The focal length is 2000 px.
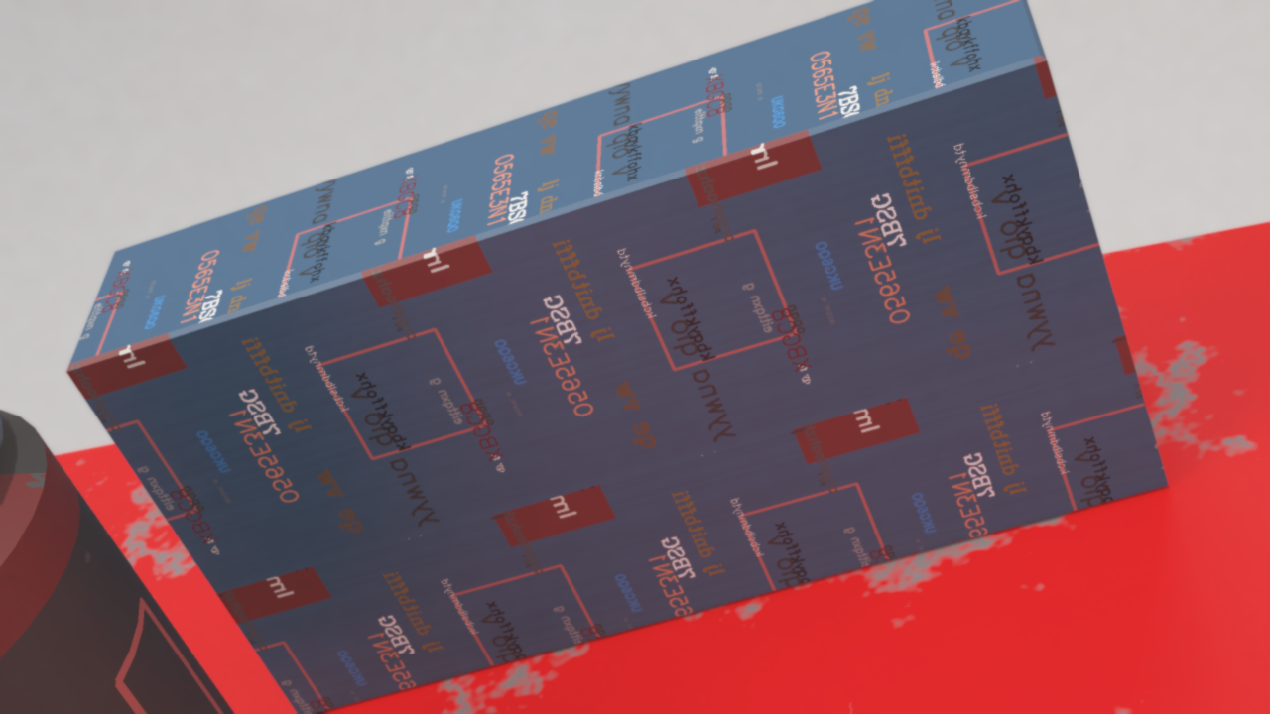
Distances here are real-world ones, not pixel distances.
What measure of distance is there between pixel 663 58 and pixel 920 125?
1662mm

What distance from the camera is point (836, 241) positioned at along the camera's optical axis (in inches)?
12.83

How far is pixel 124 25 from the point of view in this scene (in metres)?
2.589

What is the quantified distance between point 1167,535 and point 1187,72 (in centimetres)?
132.4

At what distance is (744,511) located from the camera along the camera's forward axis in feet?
1.181

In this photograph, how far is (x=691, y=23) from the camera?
199.2cm

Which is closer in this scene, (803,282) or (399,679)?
(803,282)

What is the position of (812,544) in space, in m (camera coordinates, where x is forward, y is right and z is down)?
(0.365, 0.032, 0.034)

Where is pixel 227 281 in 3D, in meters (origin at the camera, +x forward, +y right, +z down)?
(0.346, -0.071, -0.013)

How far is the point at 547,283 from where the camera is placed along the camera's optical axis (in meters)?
0.331

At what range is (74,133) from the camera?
92.90 inches

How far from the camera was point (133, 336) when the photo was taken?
34.3 cm

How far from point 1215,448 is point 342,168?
67.87 inches

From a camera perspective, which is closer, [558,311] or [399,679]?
[558,311]

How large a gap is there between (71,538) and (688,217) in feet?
0.359

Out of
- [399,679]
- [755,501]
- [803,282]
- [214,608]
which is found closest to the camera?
[803,282]

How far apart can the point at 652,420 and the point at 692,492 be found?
18 mm

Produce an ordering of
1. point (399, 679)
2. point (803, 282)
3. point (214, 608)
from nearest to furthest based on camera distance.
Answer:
point (803, 282) → point (399, 679) → point (214, 608)

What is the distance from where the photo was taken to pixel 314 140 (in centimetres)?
210.1

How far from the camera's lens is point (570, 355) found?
0.340m

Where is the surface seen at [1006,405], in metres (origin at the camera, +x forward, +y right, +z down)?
(0.345, 0.064, 0.008)

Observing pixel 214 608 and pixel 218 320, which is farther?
pixel 214 608

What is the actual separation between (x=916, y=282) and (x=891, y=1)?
4.8cm
